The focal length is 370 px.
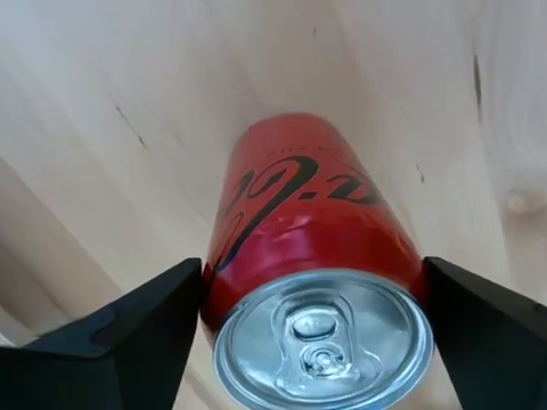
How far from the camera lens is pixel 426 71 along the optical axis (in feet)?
0.567

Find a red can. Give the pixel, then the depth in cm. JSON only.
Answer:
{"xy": [307, 245], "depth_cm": 8.5}

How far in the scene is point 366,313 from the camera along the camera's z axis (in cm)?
8.9

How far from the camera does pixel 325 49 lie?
0.169m

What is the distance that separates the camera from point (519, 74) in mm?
173

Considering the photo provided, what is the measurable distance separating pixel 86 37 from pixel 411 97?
156 millimetres

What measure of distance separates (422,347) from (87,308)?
0.231m

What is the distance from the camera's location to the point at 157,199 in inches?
8.21

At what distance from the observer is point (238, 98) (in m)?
0.180

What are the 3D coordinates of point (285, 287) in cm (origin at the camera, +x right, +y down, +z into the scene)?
(0.3, 1.9, 8.4)

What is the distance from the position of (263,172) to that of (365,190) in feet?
0.108

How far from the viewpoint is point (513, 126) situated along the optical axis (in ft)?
0.606

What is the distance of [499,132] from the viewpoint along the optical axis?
0.186 meters

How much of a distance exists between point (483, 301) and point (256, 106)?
137mm

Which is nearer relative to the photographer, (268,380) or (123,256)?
(268,380)

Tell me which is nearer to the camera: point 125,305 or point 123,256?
point 125,305

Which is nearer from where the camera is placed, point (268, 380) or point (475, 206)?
point (268, 380)

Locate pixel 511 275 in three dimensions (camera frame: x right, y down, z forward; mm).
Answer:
(149, 44, 230)
